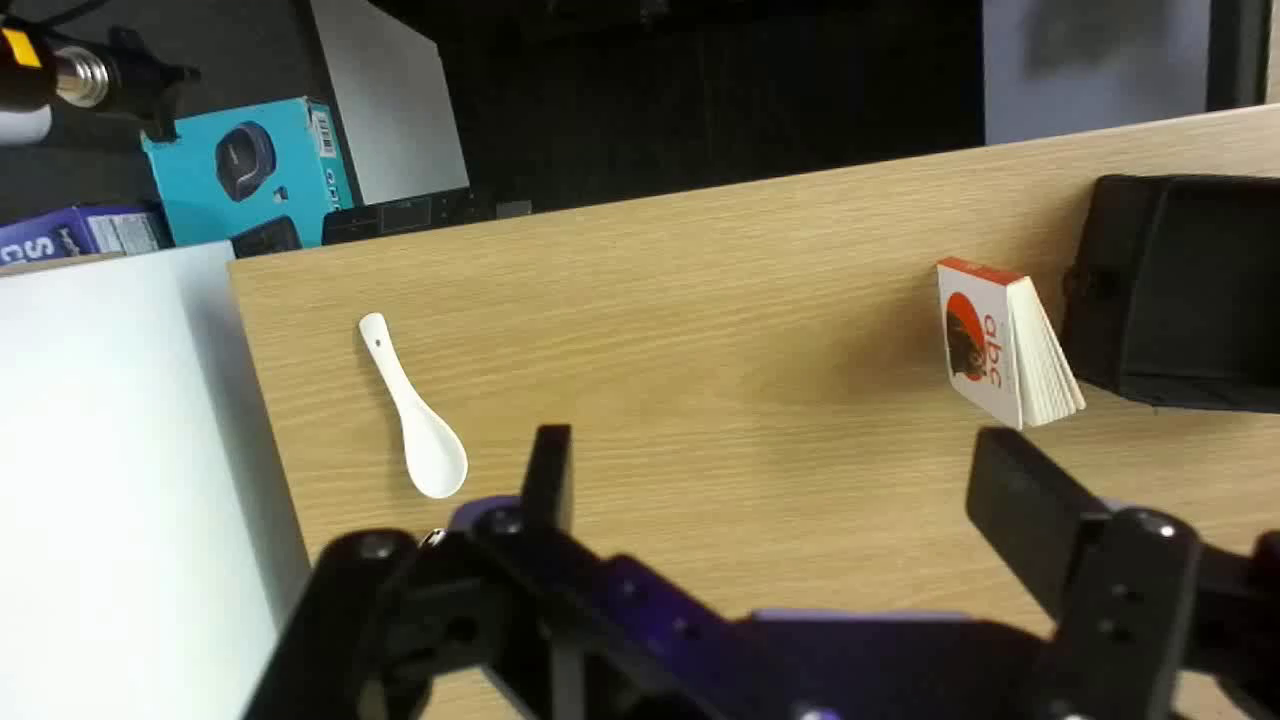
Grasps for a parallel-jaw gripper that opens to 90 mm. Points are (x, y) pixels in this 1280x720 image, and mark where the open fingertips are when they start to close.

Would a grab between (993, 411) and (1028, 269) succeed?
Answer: Yes

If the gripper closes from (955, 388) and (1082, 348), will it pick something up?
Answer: Yes

